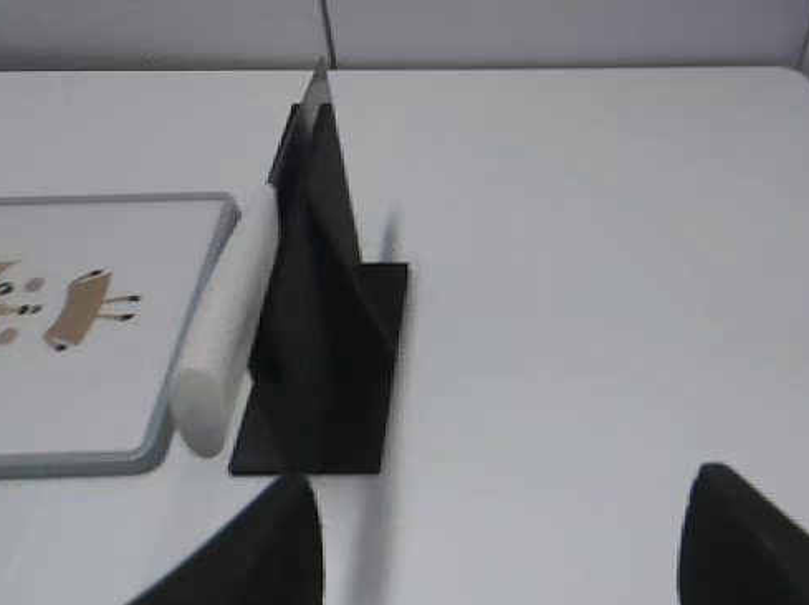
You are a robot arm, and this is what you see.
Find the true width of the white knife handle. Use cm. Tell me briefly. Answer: roughly 2.3 centimetres
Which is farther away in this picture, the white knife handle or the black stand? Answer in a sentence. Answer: The black stand sits farther back.
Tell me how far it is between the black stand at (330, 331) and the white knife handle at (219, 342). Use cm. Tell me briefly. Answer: About 14.5 centimetres.
